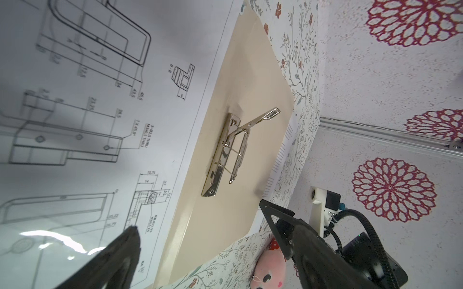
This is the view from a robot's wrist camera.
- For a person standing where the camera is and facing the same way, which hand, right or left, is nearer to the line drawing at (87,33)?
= left
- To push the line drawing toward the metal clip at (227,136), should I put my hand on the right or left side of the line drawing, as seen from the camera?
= left
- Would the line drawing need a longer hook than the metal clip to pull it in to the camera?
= no
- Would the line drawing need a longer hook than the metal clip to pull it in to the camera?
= no
